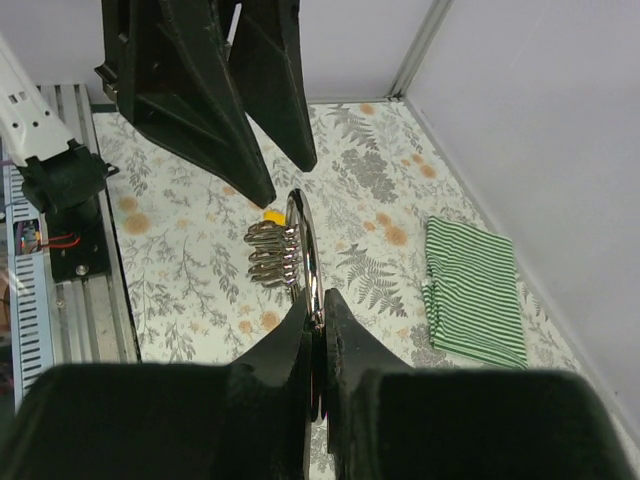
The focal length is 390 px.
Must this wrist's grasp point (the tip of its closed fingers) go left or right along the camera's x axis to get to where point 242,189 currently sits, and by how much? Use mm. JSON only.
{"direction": "left", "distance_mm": 42}

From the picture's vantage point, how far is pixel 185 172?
0.681 m

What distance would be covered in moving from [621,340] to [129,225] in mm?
845

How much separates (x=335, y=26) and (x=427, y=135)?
0.328 m

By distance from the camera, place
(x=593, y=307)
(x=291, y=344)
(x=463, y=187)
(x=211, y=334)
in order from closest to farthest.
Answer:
(x=291, y=344)
(x=211, y=334)
(x=593, y=307)
(x=463, y=187)

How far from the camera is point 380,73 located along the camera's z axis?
38.71 inches

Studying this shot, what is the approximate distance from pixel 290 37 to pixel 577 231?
27.78 inches

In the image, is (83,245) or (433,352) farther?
(433,352)

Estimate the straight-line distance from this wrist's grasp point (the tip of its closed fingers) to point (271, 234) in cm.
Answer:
4.6

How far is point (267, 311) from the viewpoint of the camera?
589 millimetres

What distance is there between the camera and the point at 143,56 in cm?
16.4

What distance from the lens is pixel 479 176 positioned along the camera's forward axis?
87.1 cm

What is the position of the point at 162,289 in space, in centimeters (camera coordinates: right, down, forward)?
(-23.1, 6.4, 56.0)

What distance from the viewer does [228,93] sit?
17.0cm

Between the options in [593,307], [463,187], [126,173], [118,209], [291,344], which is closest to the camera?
[291,344]

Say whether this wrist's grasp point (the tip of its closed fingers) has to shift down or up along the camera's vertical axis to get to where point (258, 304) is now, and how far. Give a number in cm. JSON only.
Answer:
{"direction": "down", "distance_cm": 7.2}

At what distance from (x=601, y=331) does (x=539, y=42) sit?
534mm

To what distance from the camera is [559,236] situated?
0.737 m

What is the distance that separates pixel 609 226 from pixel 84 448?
80.5cm

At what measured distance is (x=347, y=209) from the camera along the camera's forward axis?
0.745 m

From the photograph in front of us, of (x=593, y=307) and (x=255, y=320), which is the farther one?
(x=593, y=307)

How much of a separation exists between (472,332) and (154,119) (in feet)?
2.007

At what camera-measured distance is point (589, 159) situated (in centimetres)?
66.2

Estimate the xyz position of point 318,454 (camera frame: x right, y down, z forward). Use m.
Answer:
(-0.001, 0.051, 0.095)

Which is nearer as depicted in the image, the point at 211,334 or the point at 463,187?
the point at 211,334

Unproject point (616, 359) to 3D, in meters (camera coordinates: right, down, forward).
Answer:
(0.522, 0.205, 0.689)

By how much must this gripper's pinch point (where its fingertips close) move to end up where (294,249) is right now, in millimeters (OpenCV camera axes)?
(-12, -16, 20)
